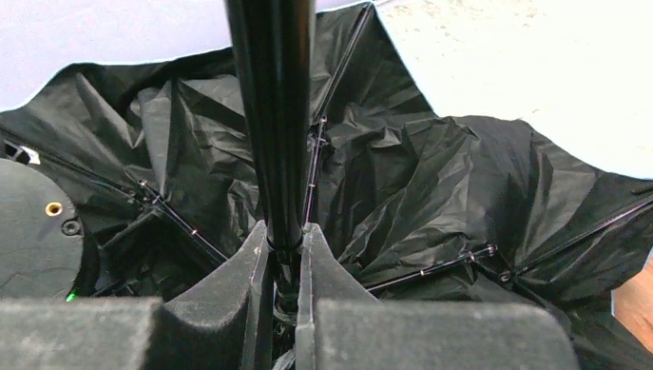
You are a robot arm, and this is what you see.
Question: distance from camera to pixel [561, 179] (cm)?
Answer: Looks like 33.4 centimeters.

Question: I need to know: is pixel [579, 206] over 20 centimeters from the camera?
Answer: yes

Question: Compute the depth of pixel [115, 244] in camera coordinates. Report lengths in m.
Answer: Roughly 0.290 meters.

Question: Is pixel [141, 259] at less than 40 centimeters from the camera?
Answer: yes

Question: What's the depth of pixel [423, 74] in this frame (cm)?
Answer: I'd say 60.0 centimeters.

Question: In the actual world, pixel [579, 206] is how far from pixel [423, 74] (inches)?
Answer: Approximately 13.1 inches.

